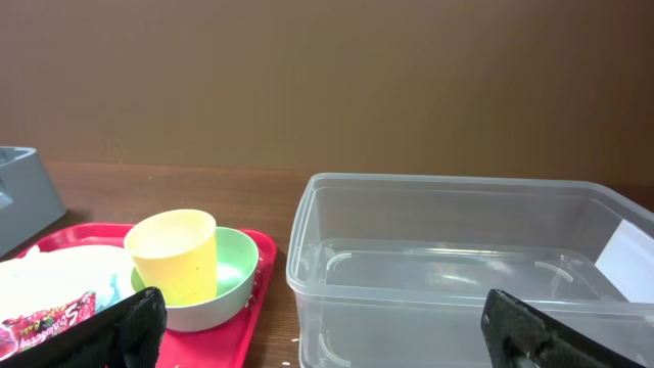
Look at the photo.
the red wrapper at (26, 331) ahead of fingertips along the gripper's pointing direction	12.3 cm
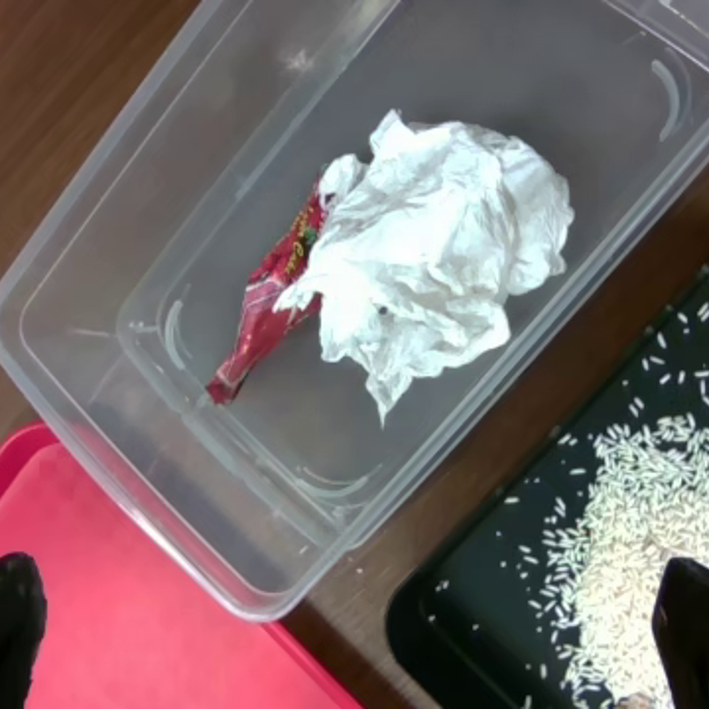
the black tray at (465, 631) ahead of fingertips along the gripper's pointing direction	15.7 cm
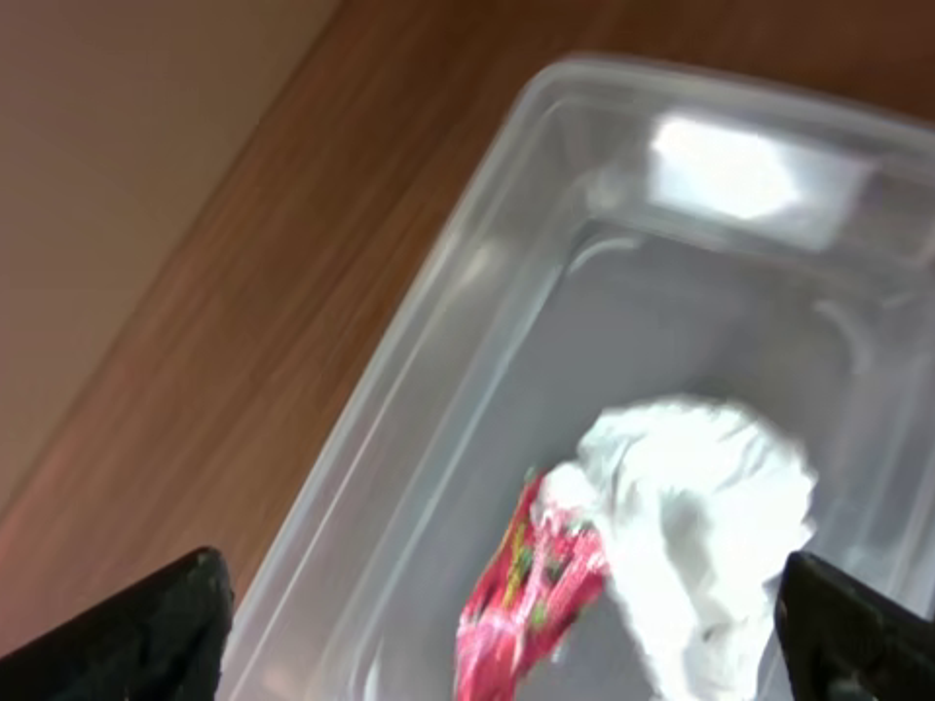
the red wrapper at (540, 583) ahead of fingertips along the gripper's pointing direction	12.9 cm
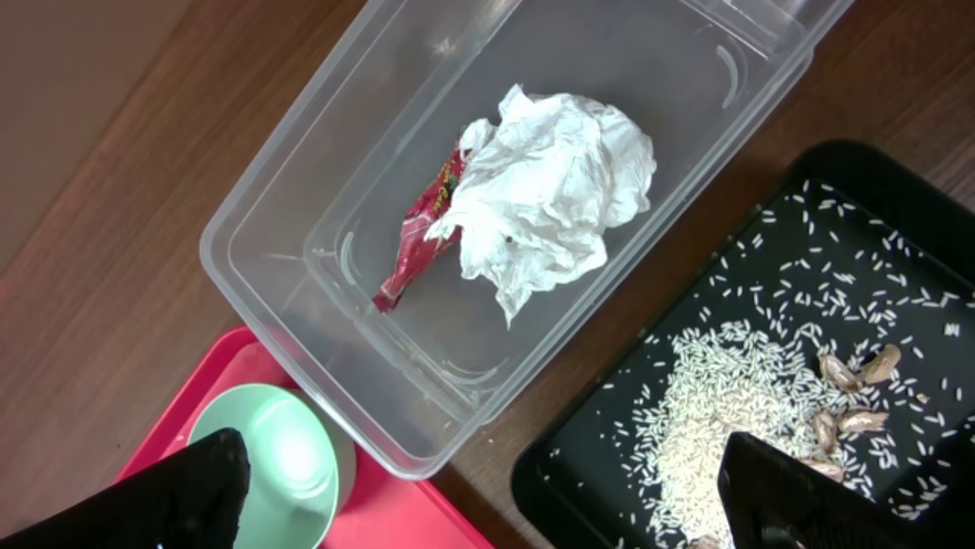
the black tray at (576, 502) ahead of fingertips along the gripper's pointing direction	15.3 cm
